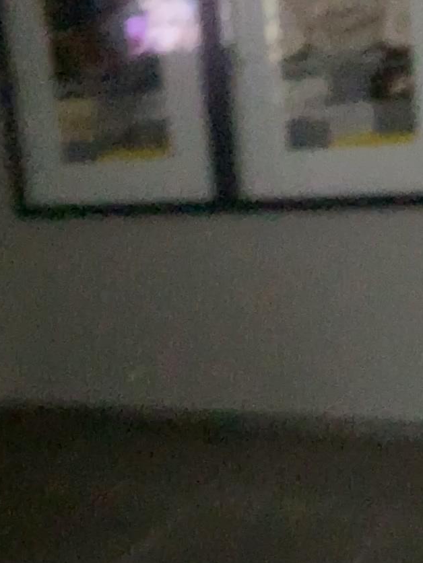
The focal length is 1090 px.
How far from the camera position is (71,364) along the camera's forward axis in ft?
15.1

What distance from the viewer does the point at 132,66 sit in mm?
4173

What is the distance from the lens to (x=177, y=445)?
13.8ft

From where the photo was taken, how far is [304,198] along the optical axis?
4.00m

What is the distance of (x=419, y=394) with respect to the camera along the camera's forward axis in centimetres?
397

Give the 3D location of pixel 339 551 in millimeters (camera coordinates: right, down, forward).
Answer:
(374, 787, 3195)

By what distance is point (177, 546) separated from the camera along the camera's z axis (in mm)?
3330

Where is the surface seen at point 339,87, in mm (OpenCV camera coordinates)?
(455, -693, 3849)

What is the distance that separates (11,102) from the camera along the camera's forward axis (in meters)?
4.45

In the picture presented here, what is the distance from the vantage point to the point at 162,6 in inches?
160

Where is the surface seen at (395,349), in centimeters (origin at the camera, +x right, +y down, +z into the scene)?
(67, 25, 397)

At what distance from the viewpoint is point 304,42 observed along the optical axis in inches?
152
